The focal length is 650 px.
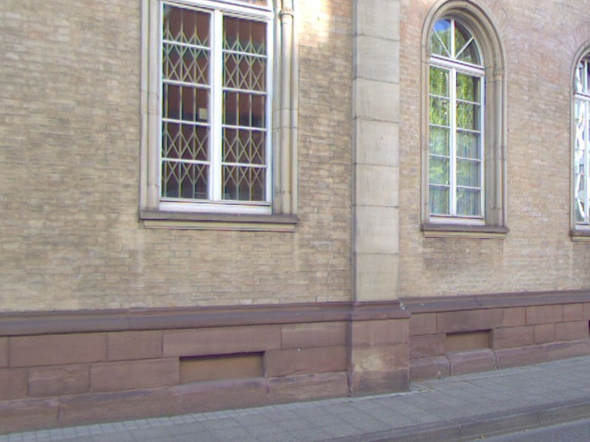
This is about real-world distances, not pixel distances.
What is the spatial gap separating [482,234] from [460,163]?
3.29 ft

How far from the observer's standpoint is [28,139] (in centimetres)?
577

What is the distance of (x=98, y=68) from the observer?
6.00 meters

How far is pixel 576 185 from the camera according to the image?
9989 millimetres

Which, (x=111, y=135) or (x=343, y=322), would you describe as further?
(x=343, y=322)

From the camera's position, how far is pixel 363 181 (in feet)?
22.6

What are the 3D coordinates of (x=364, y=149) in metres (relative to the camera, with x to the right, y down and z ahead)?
(0.76, -0.74, 6.96)

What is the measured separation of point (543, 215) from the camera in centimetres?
904

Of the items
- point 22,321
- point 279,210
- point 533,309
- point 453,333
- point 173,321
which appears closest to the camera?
point 22,321

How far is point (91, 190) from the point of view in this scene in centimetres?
596

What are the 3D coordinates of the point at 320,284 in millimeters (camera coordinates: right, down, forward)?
(285, 645, 6786)

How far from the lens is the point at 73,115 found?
5.92m

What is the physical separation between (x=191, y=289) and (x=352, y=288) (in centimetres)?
169

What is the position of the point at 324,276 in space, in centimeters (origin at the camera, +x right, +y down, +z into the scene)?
(33, 57, 682)

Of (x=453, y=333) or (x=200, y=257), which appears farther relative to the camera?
(x=453, y=333)

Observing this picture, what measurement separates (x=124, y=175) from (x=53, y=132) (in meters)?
0.66

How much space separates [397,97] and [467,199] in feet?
6.23

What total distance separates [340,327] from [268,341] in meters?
0.80

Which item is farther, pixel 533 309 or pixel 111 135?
pixel 533 309

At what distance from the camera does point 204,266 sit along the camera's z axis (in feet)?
20.8

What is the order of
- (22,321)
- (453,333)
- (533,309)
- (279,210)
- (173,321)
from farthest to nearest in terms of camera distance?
(533,309), (453,333), (279,210), (173,321), (22,321)

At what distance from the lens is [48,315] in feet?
18.8

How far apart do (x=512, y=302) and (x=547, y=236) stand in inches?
48.7
